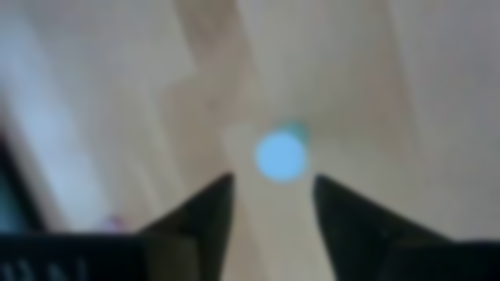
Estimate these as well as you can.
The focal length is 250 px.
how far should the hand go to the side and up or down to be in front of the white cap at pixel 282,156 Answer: 6 mm to the right and 3 mm up should do it.
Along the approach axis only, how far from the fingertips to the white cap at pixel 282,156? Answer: Approximately 26 mm.
